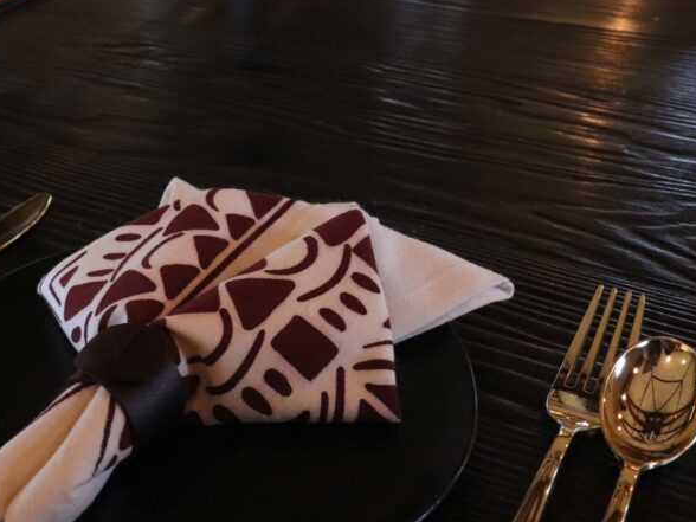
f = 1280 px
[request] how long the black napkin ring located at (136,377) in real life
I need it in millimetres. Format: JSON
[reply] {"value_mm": 47}
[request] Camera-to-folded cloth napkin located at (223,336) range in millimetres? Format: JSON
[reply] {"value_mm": 534}
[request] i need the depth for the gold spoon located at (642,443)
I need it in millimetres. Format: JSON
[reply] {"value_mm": 546}
